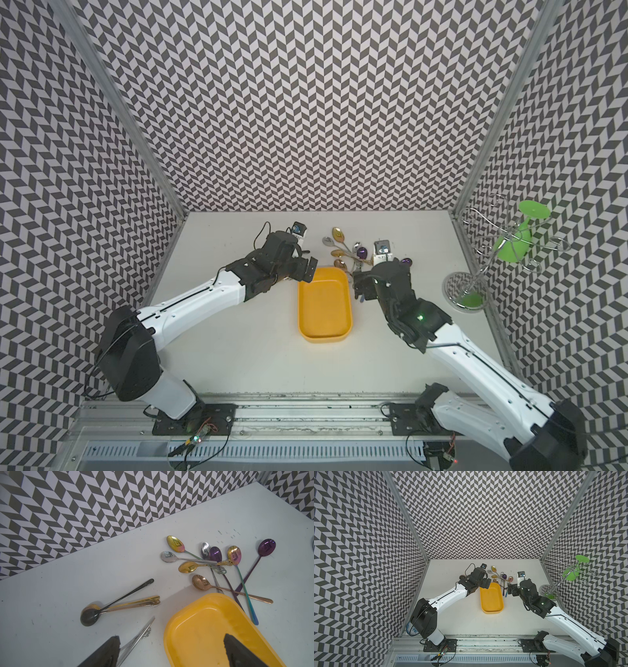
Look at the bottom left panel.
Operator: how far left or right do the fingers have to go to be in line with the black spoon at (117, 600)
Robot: Approximately 0.134 meters to the left.
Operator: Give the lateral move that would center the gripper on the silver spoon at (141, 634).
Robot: Around 0.060 meters to the left.
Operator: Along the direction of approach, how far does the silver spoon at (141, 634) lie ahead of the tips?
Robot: Approx. 0.115 meters.
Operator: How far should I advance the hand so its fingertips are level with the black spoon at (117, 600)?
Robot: Something like 0.182 meters.
